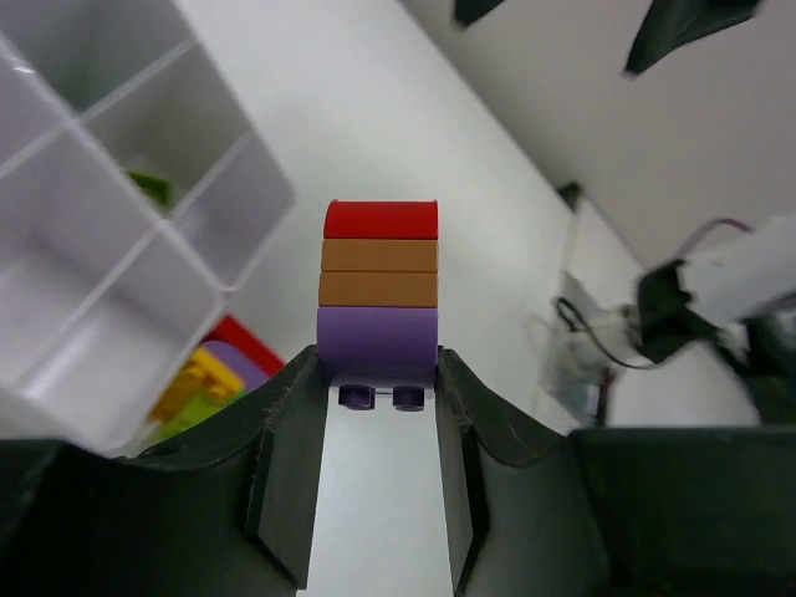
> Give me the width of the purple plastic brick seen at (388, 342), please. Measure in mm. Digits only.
18
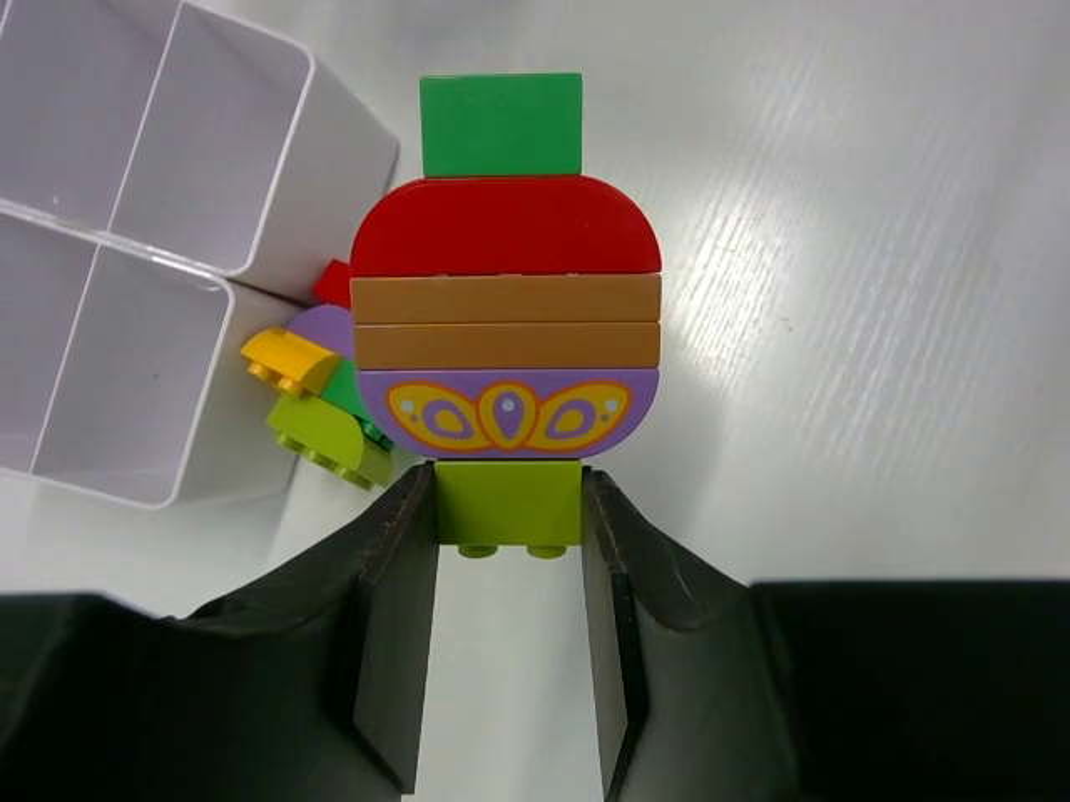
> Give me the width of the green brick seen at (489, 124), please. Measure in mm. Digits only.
18
